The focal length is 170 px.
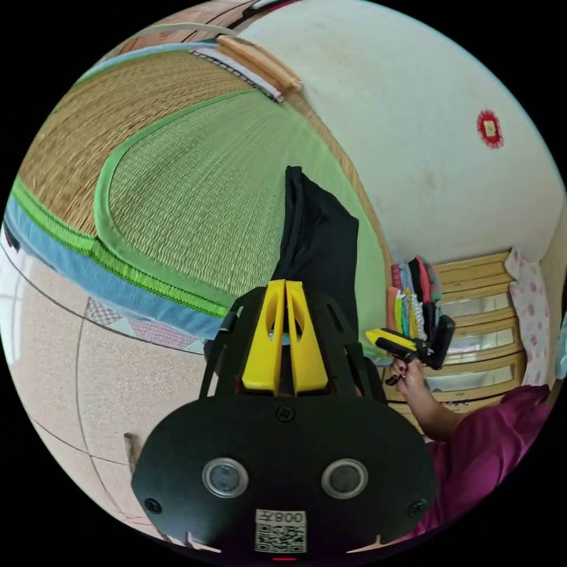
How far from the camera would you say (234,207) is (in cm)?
19.3

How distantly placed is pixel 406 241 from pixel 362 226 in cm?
100.8

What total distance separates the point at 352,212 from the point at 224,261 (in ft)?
2.173

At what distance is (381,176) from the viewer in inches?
33.26

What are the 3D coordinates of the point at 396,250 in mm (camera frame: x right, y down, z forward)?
(1158, -390, 1476)

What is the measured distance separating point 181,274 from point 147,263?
0.033 metres

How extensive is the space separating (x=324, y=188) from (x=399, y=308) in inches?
34.23

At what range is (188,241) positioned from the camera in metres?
0.144

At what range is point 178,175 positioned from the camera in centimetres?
13.5

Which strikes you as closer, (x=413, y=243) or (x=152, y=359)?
(x=152, y=359)

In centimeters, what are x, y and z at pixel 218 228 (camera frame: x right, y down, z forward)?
(-7.6, -6.7, 17.3)

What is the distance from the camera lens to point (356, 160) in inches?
31.43

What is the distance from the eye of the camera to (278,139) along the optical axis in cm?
30.2

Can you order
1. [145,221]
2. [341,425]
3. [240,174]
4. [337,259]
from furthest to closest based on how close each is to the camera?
[337,259] → [240,174] → [145,221] → [341,425]

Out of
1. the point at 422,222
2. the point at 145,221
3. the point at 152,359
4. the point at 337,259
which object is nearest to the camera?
the point at 145,221

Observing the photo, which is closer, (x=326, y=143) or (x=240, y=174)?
(x=240, y=174)

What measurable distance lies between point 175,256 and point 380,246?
4.021 ft

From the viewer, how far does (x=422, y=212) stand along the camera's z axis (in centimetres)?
97.5

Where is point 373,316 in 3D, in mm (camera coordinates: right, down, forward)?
(382, 121, 654)

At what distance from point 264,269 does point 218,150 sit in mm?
190

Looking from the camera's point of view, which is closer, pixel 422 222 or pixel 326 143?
pixel 326 143

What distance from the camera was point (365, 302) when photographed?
0.569 metres

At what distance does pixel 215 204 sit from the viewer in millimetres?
172
